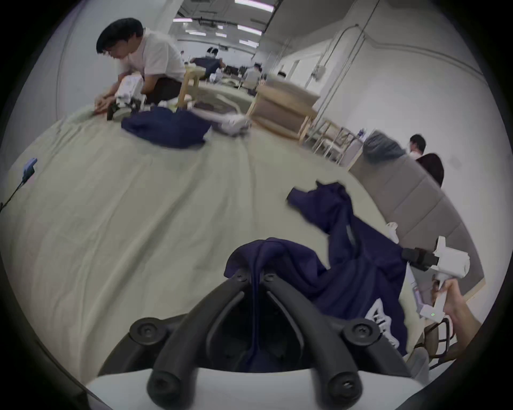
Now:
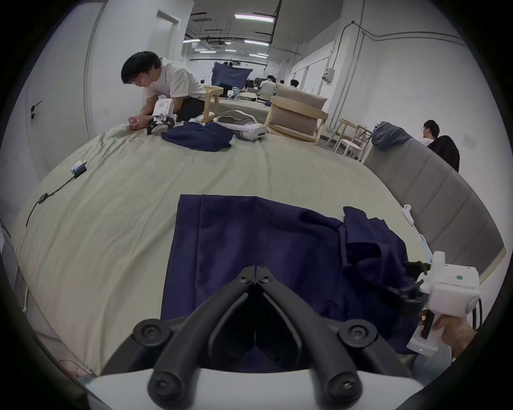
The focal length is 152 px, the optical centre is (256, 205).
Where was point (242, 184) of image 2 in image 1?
[217, 205]
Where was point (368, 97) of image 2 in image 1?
[356, 100]
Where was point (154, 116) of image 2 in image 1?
[117, 97]
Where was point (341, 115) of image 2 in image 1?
[325, 113]
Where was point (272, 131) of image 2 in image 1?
[254, 124]
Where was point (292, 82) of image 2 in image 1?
[279, 74]
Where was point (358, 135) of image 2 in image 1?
[340, 136]
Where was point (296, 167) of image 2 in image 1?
[284, 176]
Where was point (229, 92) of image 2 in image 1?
[212, 76]
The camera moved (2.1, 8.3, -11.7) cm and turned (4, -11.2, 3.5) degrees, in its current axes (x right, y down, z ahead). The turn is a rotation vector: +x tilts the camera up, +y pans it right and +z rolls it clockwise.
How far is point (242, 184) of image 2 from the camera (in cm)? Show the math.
Match in image 1: (217, 205)
Lens distortion: small
With the camera's turn undone = (217, 205) rotated by (-4, 11.2, -3.5) degrees = (248, 217)
Disparity in y = 217 - 184 = 33 px
Pixels from centre = 217 - 205 = 12 px
Depth = (focal length * move down - pixels from centre * move ahead) / disparity = (152 * 8.3 - 12 * (-11.7)) / 33 = (1261.6 - (-140.4)) / 33 = 1402 / 33 = 42.5 cm
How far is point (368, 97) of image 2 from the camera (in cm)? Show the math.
Match in image 1: (356, 100)
Lens distortion: too large to triangulate
Depth by eye: about 211.2 cm
